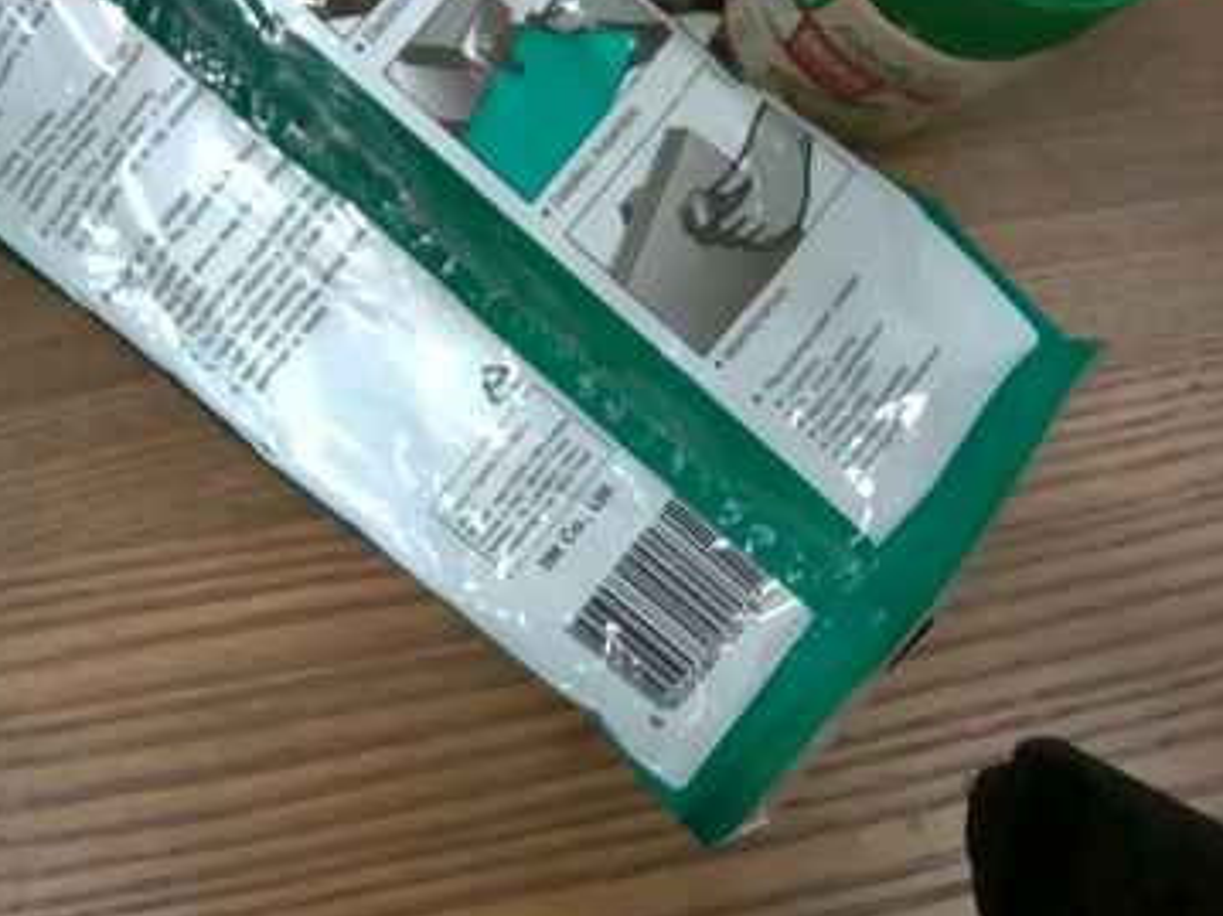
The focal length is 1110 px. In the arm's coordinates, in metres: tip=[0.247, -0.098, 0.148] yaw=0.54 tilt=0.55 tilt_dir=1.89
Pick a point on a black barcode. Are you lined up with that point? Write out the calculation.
Black barcode: at (669, 607)
Spot straight below the gripper: (373, 603)
Offset right in the picture ≈ 0.060 m
Offset up in the picture ≈ 0.003 m
Picture right, in the arm's axes = (cos(yaw), sin(yaw)) = (cos(0.54), sin(0.54)) = (0.858, 0.514)
Picture up, in the arm's axes = (-sin(yaw), cos(yaw)) = (-0.514, 0.858)
Move = offset right × picture right + offset up × picture up = 0.060 × (0.858, 0.514) + 0.003 × (-0.514, 0.858) = (0.050, 0.033) m
Target = tip + move = (0.247, -0.098) + (0.050, 0.033) = (0.297, -0.065) m
Distance to move = √(0.050² + 0.033²) = 0.060 m
Lined up (within 0.02 m)? 0.060 ≥ 0.02, so no
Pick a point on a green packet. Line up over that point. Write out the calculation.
Green packet: at (648, 369)
Spot straight below the gripper: (373, 603)
Offset right in the picture ≈ 0.053 m
Offset up in the picture ≈ 0.051 m
Picture right, in the arm's axes = (cos(yaw), sin(yaw)) = (cos(0.54), sin(0.54)) = (0.858, 0.514)
Picture up, in the arm's axes = (-sin(yaw), cos(yaw)) = (-0.514, 0.858)
Move = offset right × picture right + offset up × picture up = 0.053 × (0.858, 0.514) + 0.051 × (-0.514, 0.858) = (0.019, 0.071) m
Target = tip + move = (0.247, -0.098) + (0.019, 0.071) = (0.266, -0.027) m
Distance to move = √(0.019² + 0.071²) = 0.073 m
Lined up before moving (within 0.02 m)? 0.073 ≥ 0.02, so no
